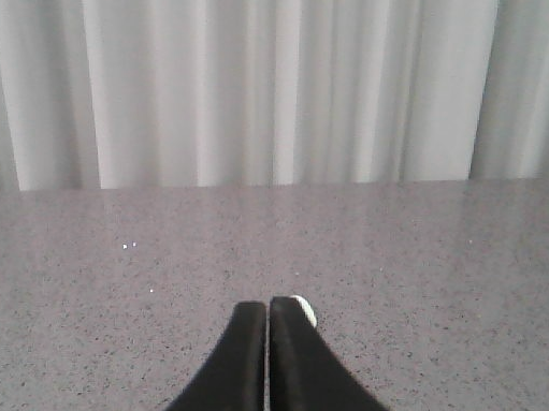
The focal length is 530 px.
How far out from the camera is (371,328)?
1.609ft

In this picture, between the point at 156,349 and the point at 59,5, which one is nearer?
the point at 156,349

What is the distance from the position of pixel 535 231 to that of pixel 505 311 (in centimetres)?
20.2

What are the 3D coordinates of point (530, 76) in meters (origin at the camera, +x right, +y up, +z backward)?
(0.380, 0.192, -0.803)

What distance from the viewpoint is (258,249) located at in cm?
62.0

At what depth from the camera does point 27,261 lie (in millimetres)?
586

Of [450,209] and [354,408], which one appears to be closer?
[354,408]

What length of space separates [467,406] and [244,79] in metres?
0.53

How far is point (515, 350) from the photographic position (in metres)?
0.47

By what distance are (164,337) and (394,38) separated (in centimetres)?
52.3

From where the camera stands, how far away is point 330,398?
7.8 cm

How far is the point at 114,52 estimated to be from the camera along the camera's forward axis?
2.367 feet

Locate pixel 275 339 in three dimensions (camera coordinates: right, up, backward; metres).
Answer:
(0.000, -0.025, -0.098)

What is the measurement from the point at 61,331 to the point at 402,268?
1.152 ft

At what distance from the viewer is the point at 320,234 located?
658 millimetres

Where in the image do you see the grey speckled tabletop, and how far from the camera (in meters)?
[95, 289], 0.539 meters

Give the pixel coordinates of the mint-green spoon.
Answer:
[305, 307]

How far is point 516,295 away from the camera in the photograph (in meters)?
0.55

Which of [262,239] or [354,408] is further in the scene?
[262,239]
